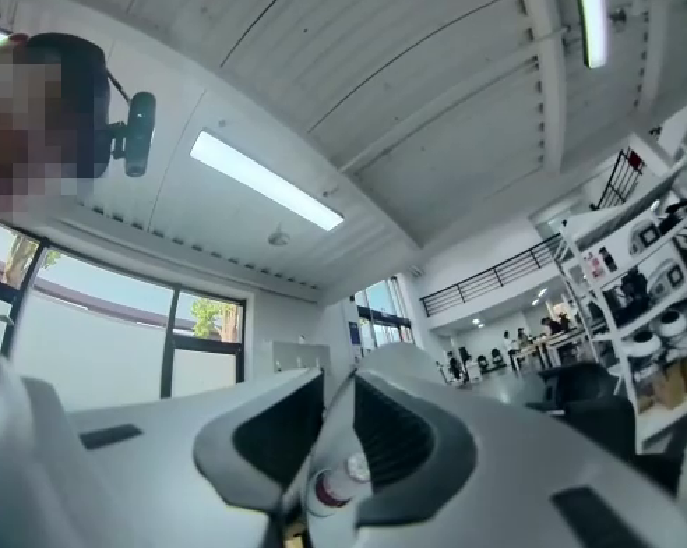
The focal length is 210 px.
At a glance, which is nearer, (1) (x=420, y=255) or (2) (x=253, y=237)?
(2) (x=253, y=237)

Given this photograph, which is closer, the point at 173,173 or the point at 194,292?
the point at 173,173

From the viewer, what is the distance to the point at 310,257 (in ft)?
8.748

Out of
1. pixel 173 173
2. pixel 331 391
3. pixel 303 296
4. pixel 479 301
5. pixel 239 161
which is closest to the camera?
pixel 239 161

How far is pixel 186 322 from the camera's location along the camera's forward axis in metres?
2.070

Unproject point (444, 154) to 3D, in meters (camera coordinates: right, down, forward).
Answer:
(0.886, -1.039, 1.573)

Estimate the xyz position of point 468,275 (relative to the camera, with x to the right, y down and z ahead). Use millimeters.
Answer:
(3065, 50, 4736)

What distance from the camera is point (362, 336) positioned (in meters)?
4.019

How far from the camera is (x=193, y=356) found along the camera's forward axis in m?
1.970

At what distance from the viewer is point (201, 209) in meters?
1.665

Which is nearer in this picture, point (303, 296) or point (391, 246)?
point (391, 246)

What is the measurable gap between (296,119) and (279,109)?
12.9 cm

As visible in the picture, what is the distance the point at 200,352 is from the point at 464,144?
11.146 feet

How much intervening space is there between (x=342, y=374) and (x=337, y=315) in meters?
1.022

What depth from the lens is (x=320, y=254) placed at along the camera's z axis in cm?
264.6

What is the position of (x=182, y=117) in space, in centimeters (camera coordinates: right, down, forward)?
(-104.5, -100.7, 95.5)

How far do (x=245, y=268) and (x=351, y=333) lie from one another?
87.25 inches

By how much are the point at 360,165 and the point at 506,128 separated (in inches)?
53.99

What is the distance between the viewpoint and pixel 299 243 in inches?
93.43

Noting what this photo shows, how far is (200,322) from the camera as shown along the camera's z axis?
2.207m

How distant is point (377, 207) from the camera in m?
1.809

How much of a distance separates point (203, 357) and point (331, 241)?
2022 millimetres

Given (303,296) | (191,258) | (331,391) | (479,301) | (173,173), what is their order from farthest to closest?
(479,301) → (303,296) → (331,391) → (191,258) → (173,173)
